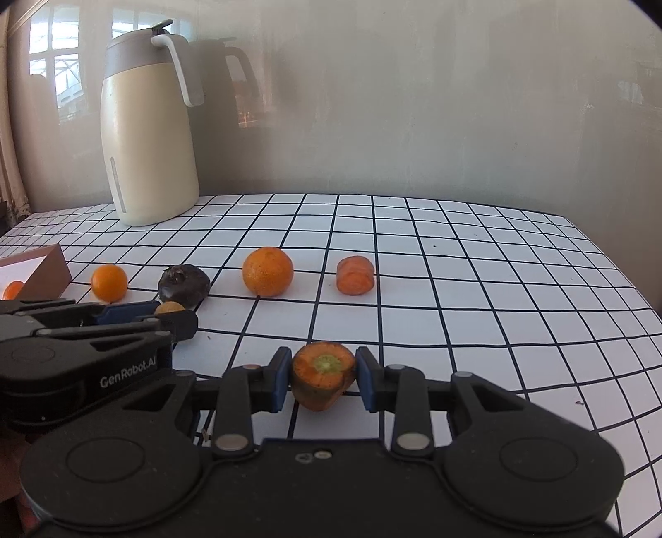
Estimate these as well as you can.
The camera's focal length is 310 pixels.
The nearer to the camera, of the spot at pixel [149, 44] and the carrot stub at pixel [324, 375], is the carrot stub at pixel [324, 375].
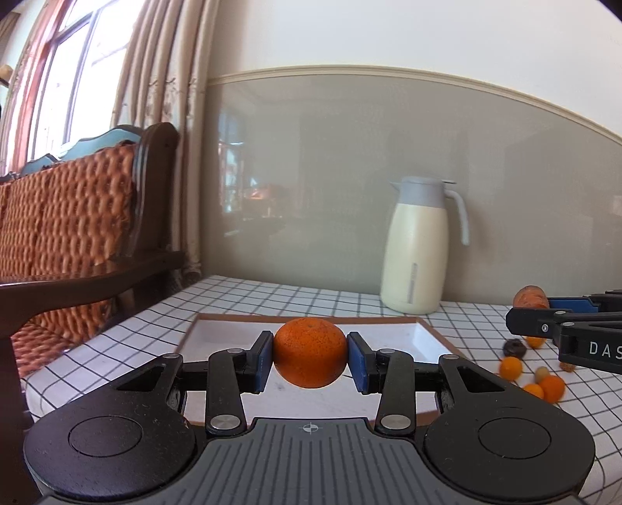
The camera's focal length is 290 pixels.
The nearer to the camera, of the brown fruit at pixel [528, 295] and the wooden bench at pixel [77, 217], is the brown fruit.
